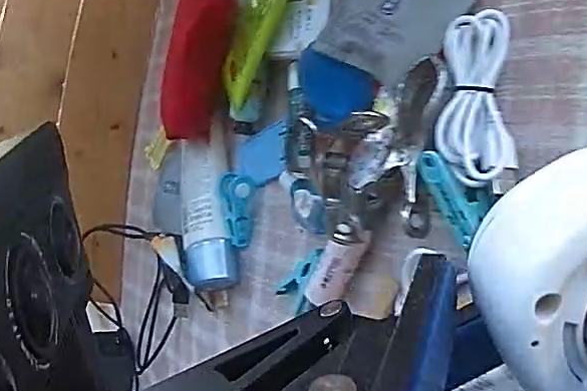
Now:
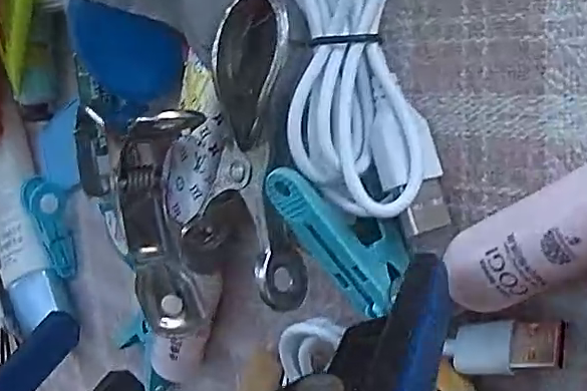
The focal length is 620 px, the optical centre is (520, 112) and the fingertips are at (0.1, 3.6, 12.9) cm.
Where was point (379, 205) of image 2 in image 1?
[480, 175]
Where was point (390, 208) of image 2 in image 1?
[485, 176]
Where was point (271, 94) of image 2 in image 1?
[428, 116]
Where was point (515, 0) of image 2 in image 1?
[566, 76]
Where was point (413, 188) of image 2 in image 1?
[498, 170]
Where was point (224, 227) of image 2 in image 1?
[383, 196]
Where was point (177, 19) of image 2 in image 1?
[377, 71]
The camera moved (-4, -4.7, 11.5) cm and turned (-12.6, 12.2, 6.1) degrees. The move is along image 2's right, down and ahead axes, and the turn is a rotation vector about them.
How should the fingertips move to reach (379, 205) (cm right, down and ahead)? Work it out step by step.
In image 1: (480, 175)
Lens distortion: small
With the camera's turn undone = (480, 175) rotated by (12.6, -12.2, -6.1) degrees = (343, 49)
Shift in y = 49 - 205 = -156 px
Pixels from centre = 49 - 112 = -63 px
Depth = (focal length * move down - pixels from centre * move ahead) / shift = (620 * (-4.7) - (-63) * 11.5) / (-156) = (-2914 - (-724.5)) / (-156) = -2189.5 / (-156) = 14.0 cm
Right of the camera ~ -3.3 cm
Down from the camera ~ 2.2 cm
From the fingertips = (right, down, depth) - fingertips = (-3.3, 2.2, 14.0) - (0.1, 3.6, 12.9) = (-3.4, -1.4, 1.1) cm
Is that point where the fingertips would close? maybe
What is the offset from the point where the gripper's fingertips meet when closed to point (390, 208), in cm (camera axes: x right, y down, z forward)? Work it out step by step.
In image 1: (485, 176)
Lens distortion: small
With the camera's turn undone = (485, 176) rotated by (12.6, -12.2, -6.1) degrees = (348, 49)
Shift in y = 49 - 208 = -159 px
Pixels from centre = 49 - 112 = -63 px
Depth = (focal length * move down - pixels from centre * move ahead) / shift = (620 * (-4.7) - (-63) * 11.5) / (-159) = (-2914 - (-724.5)) / (-159) = -2189.5 / (-159) = 13.8 cm
Right of the camera = (x - centre x) * depth / focal length = (390 - 520) * 13.8 / 620 = -2.9 cm
Down from the camera = (y - centre y) * depth / focal length = (208 - 112) * 13.8 / 620 = 2.1 cm
From the fingertips = (right, down, depth) - fingertips = (-2.9, 2.1, 13.8) - (0.1, 3.6, 12.9) = (-3.0, -1.5, 0.9) cm
Is that point where the fingertips would close? maybe
